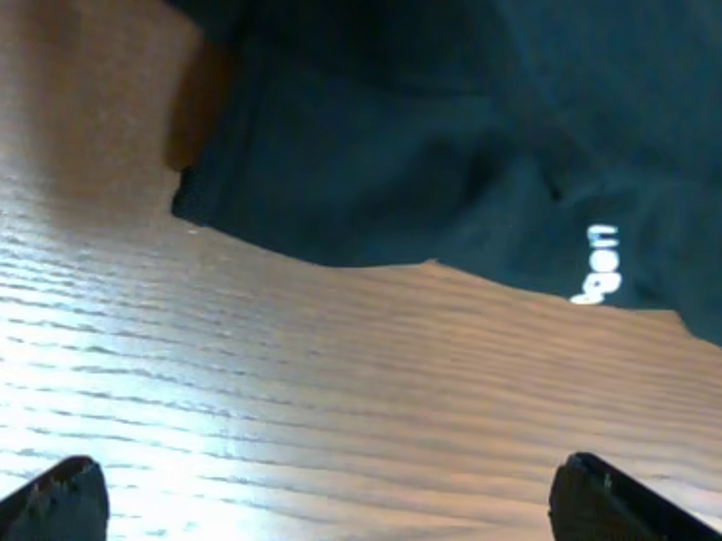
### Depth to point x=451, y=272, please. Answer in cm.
approx. 21.1 cm

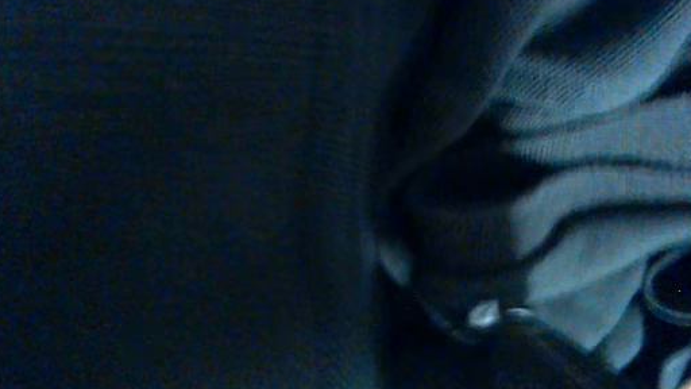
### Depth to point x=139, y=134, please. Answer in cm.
approx. 6.4 cm

